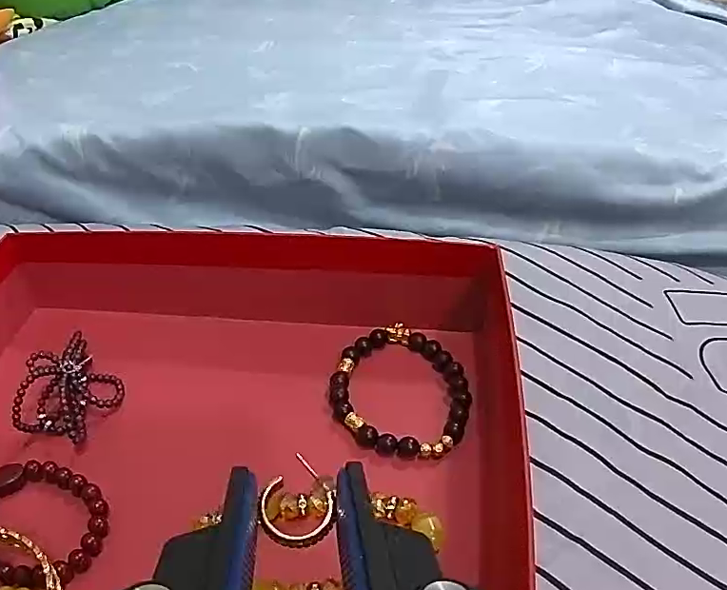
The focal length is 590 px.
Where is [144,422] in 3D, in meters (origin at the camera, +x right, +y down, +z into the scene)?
(-0.090, 0.052, 0.228)

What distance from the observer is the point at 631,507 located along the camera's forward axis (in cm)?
19.4

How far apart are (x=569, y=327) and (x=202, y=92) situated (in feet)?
1.112

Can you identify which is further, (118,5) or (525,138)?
(118,5)

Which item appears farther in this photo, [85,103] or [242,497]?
[85,103]

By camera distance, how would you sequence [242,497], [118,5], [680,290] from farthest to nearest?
[118,5]
[680,290]
[242,497]

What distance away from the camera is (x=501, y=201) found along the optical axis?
15.15 inches

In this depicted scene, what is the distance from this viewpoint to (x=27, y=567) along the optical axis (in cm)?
16.6

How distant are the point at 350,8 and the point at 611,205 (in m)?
0.469

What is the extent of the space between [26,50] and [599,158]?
72.2cm

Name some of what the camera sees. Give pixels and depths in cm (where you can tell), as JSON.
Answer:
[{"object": "purple beaded strand", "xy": [68, 393]}, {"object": "gold hoop earring", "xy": [296, 512]}, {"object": "red tray", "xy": [506, 388]}, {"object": "striped grey cloth", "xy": [724, 464], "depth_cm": 20.6}, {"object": "dark bead bracelet", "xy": [401, 393]}]

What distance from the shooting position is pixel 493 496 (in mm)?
185

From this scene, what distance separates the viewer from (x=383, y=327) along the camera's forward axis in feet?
0.862

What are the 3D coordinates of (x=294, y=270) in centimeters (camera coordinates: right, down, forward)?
(-3.0, -1.1, 25.7)

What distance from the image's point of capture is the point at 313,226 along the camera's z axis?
0.413 meters

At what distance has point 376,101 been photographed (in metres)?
0.421

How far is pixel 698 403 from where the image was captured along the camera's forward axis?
0.234 metres

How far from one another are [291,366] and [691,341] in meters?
0.199
